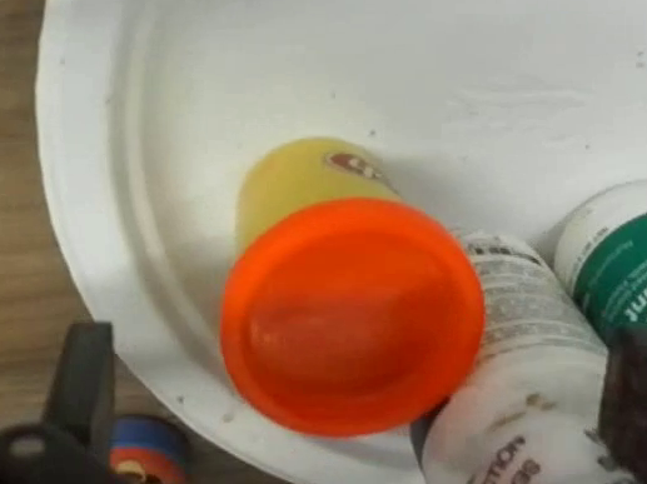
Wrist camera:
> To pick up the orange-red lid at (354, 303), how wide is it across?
49 mm
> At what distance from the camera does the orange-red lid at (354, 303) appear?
172 mm
